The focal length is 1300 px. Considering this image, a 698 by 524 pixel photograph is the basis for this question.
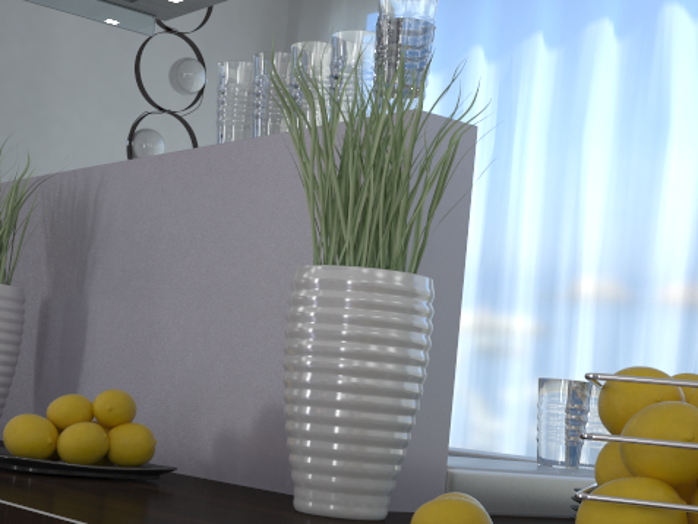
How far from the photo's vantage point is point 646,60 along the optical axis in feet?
16.3

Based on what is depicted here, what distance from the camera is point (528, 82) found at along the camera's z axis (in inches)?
214

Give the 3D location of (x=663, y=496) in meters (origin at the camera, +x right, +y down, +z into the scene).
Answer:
(0.17, 0.13, 0.74)

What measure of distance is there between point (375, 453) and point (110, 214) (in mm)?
824

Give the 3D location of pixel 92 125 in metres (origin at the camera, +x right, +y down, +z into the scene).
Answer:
(-1.20, -0.64, 6.04)

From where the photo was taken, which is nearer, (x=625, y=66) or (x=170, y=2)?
(x=170, y=2)

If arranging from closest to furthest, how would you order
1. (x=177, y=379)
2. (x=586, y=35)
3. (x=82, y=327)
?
(x=177, y=379) → (x=82, y=327) → (x=586, y=35)

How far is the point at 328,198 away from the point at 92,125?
16.1ft

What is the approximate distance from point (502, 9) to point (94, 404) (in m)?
4.29

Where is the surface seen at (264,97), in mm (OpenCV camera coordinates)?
(-113, -216, 1725)

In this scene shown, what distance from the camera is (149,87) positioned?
6.25m

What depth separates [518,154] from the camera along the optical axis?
541 centimetres

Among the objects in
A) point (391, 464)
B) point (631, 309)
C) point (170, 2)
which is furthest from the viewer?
point (631, 309)

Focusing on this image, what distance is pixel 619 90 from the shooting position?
4989 millimetres

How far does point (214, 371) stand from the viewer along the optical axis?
1.69m

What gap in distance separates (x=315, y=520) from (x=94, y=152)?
5018 mm

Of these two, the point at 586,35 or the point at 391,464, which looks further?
the point at 586,35

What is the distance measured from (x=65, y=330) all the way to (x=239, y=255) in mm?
458

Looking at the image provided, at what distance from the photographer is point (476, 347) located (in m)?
5.35

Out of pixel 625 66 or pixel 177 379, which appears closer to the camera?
pixel 177 379

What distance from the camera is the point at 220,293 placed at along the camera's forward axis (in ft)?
5.58

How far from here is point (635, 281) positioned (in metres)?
4.86

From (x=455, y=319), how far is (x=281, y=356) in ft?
0.74
